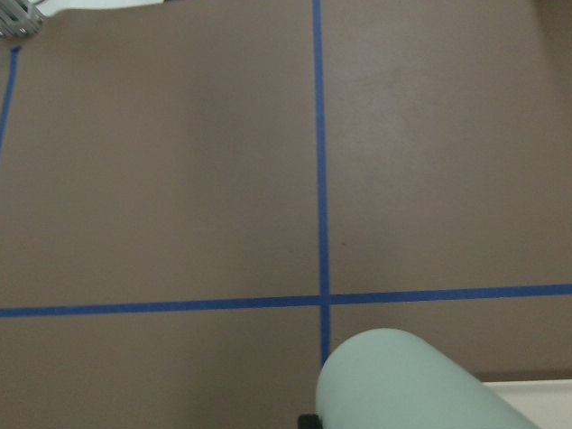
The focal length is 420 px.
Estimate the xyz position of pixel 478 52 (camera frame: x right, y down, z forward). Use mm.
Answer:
(220, -185, 474)

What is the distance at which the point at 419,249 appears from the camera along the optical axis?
42.1 cm

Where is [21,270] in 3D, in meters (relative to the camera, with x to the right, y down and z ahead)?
(-0.287, 0.061, 0.451)

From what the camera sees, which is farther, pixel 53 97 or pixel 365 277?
pixel 53 97

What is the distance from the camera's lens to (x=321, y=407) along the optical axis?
0.131m

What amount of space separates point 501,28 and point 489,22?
1.5 cm

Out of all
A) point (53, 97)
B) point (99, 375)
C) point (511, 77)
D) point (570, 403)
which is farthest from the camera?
point (53, 97)

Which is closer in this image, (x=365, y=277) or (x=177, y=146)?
(x=365, y=277)

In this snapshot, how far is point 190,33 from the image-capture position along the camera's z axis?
515 mm

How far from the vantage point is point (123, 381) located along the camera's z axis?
1.349 feet

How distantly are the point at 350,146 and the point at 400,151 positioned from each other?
0.175 ft

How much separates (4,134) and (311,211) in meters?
0.381

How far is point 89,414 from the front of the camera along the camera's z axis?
406 mm

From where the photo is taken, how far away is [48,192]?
0.473m

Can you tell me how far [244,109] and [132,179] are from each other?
0.149m

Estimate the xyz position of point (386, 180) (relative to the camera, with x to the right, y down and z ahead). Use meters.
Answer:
(0.107, -0.037, 0.443)

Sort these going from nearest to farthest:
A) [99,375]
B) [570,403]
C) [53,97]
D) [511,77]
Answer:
[570,403]
[99,375]
[511,77]
[53,97]

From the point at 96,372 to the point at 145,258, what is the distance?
121 mm

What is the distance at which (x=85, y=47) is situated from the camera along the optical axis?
523mm

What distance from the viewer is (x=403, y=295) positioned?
0.410m

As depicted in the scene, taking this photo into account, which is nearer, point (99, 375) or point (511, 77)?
point (99, 375)

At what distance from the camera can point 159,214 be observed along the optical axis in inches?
17.90

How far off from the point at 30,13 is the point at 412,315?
23.60 inches
